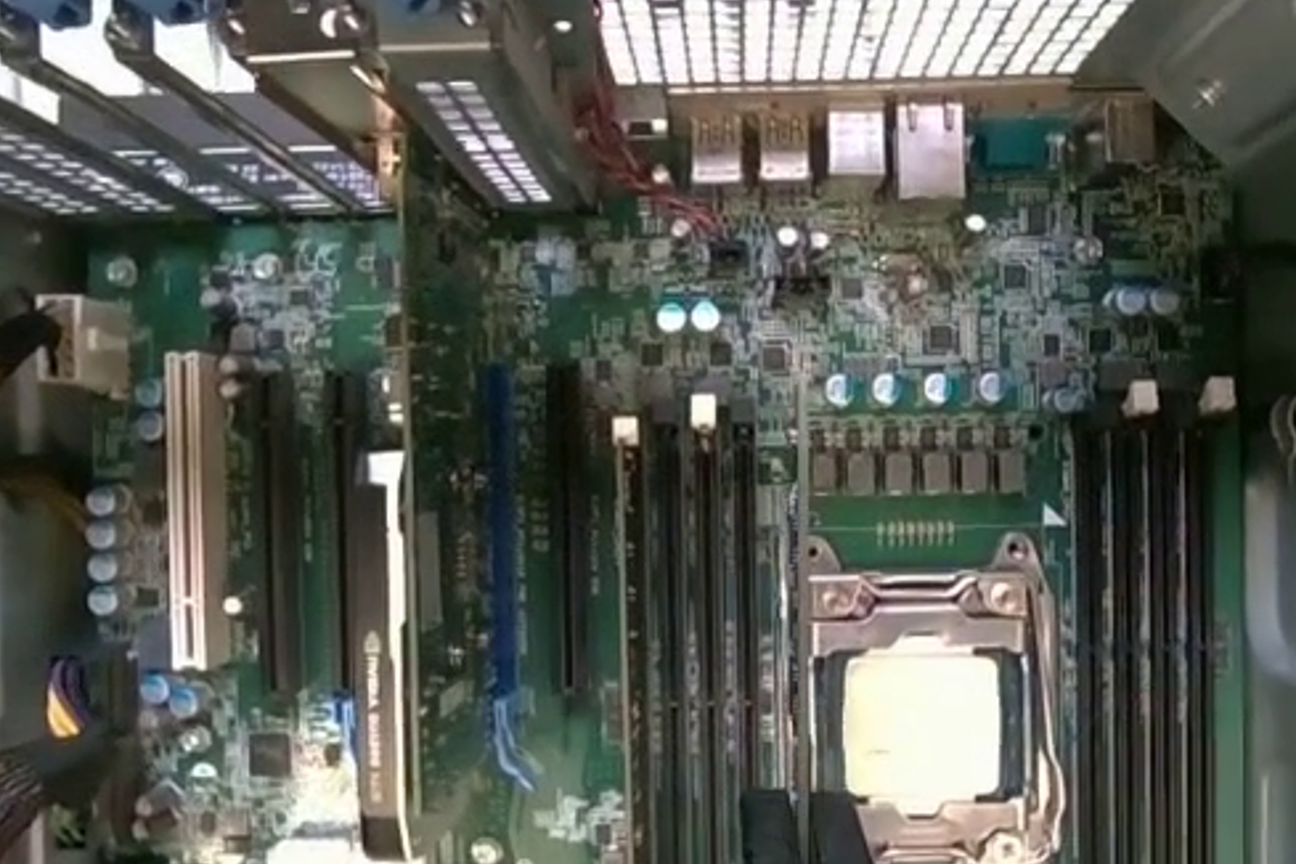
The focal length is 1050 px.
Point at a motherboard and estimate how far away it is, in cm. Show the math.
Location: (523, 536)
Edges: (98, 622), (1240, 507)
Size in the image = sqrt((1240 - 98)^2 + (622 - 507)^2) = 1148 px
Physical size ≈ 32.1 cm
Distance from the camera = focal length * physical size / size in the image = 1050 * 32.1 / 1148 = 29.4 cm
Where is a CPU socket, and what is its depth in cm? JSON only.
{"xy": [936, 669], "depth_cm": 28.4}
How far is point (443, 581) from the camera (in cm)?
24.1
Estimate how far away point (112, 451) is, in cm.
29.2
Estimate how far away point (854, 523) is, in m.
0.289
